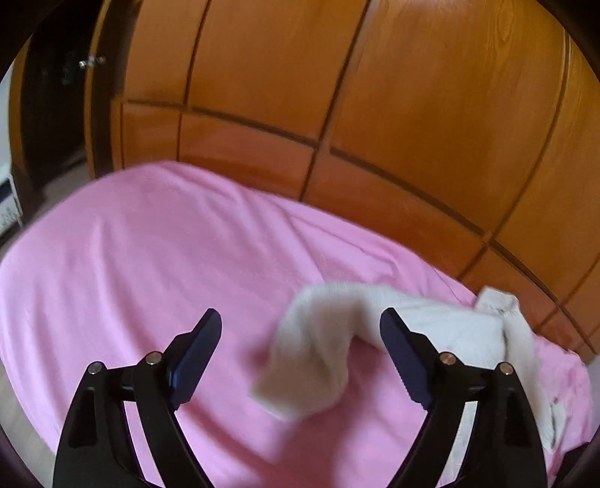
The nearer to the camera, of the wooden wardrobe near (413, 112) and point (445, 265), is the wooden wardrobe near (413, 112).
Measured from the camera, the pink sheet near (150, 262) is twenty-five centimetres away.
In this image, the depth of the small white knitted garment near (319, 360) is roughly twenty-one centimetres.
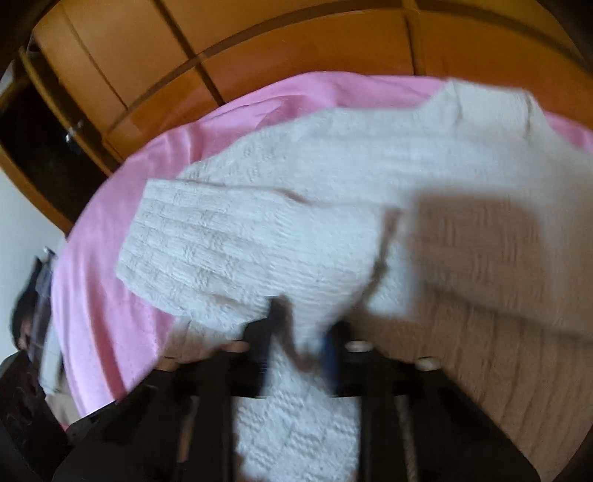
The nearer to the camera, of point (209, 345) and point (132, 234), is point (209, 345).
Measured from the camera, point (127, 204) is thirty-one centimetres away.
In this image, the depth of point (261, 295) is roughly twelve centimetres.
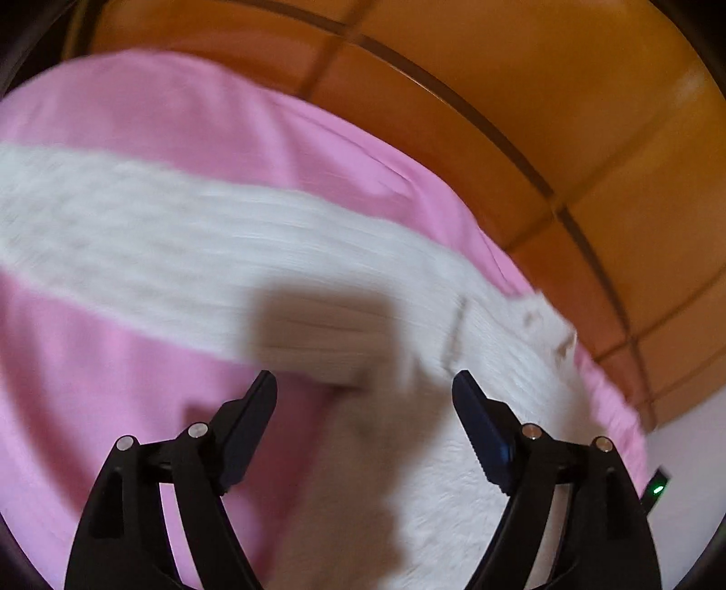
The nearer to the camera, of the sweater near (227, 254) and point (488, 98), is the sweater near (227, 254).
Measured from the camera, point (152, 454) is six centimetres away.
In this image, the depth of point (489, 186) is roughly thirty-four centimetres.
